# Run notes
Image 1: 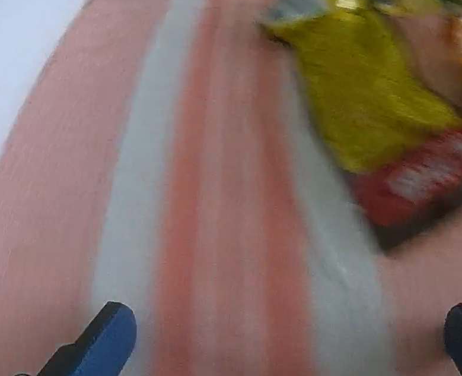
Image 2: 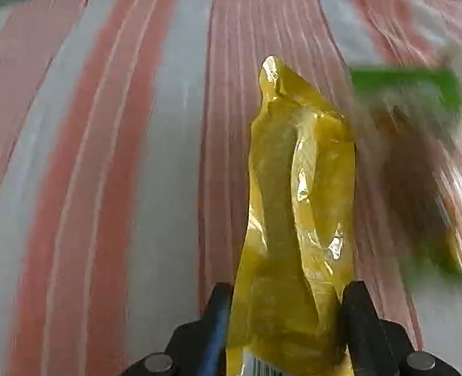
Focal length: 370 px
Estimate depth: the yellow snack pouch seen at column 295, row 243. approximately 9.7cm
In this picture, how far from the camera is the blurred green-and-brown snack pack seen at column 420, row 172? approximately 14.5cm
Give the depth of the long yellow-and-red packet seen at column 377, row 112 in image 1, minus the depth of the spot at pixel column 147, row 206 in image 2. -2.6cm
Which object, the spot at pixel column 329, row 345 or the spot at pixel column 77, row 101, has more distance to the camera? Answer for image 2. the spot at pixel column 77, row 101
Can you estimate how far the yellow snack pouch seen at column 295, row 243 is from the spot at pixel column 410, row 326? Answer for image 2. approximately 7.6cm
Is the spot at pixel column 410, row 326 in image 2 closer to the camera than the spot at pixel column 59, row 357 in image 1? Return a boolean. false
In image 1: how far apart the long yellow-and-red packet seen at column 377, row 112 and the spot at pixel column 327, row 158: approximately 2.9cm
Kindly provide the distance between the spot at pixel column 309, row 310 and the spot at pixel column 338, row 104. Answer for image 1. approximately 8.8cm
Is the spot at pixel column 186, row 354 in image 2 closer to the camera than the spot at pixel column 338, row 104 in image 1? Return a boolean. true
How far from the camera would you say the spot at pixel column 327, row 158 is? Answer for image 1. approximately 15.0cm
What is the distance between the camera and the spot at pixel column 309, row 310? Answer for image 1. approximately 11.6cm
